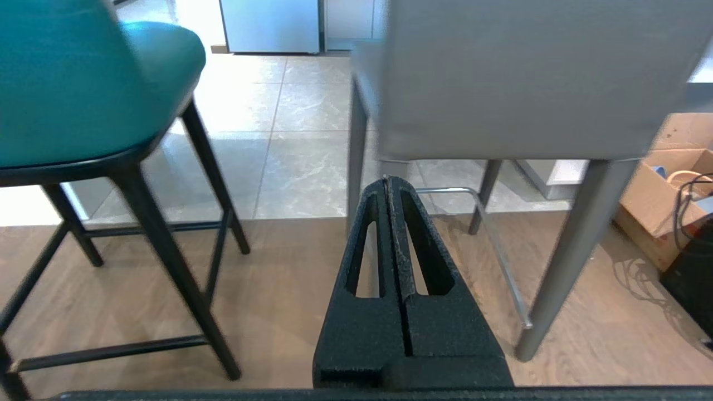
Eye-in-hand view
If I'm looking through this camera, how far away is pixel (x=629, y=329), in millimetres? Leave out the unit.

896

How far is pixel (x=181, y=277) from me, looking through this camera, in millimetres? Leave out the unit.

599

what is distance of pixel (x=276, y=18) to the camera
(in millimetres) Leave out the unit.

2360

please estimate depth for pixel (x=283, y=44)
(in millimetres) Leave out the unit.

2468

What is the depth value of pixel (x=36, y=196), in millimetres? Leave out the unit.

1214

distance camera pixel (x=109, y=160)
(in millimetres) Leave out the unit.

435

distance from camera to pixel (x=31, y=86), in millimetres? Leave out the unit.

342

